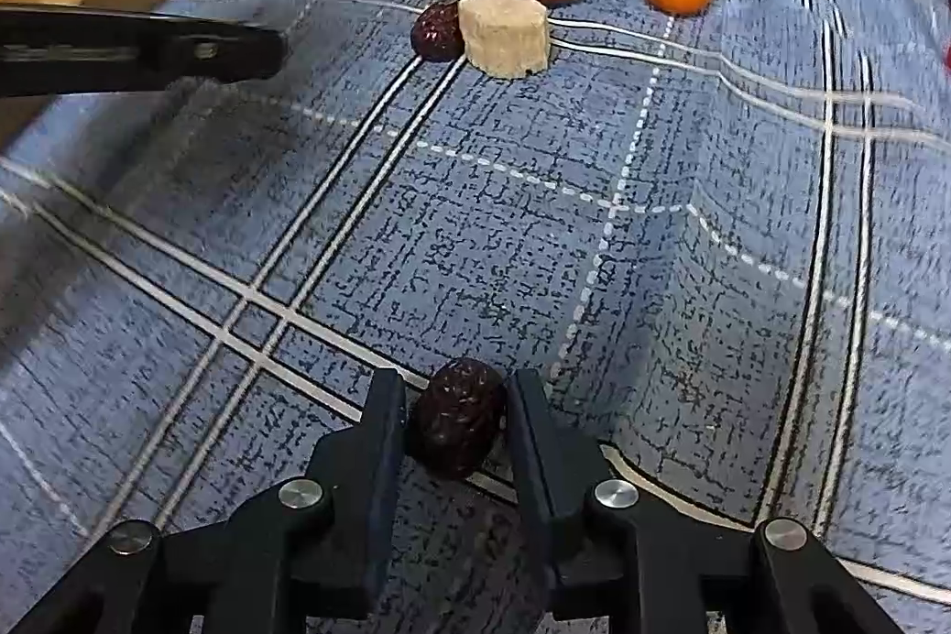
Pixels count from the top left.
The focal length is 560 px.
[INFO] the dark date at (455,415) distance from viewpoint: 11.2cm
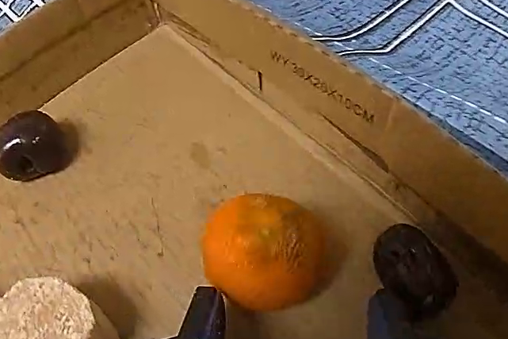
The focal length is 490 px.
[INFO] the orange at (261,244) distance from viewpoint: 12.0cm
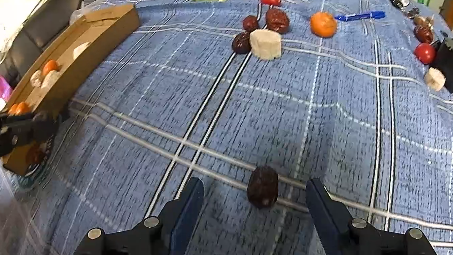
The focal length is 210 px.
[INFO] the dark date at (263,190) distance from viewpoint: 12.0cm
